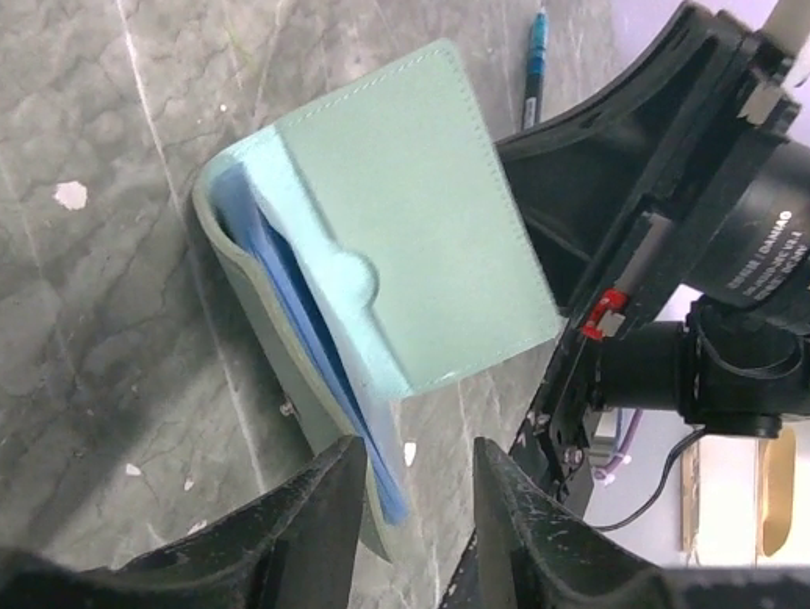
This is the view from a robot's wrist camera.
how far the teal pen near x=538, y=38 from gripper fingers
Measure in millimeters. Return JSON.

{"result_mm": 305}

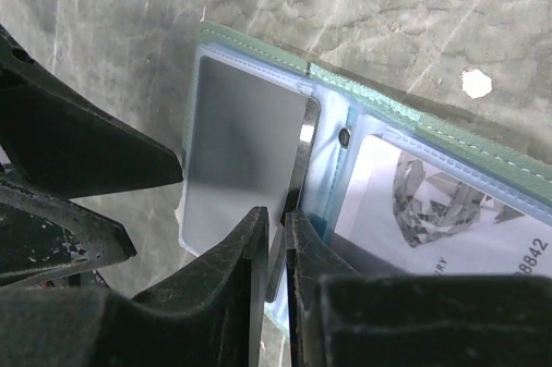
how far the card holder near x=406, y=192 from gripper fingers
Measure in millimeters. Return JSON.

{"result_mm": 49}

